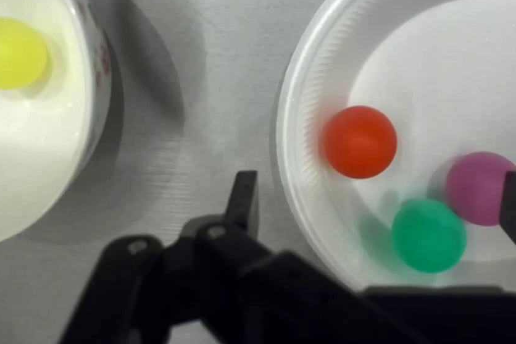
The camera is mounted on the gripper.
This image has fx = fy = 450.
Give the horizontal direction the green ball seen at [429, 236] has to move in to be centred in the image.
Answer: left
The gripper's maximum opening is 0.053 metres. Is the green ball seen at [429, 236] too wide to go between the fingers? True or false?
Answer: False.
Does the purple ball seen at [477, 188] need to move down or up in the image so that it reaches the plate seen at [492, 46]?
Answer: up
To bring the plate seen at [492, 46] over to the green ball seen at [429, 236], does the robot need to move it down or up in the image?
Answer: down
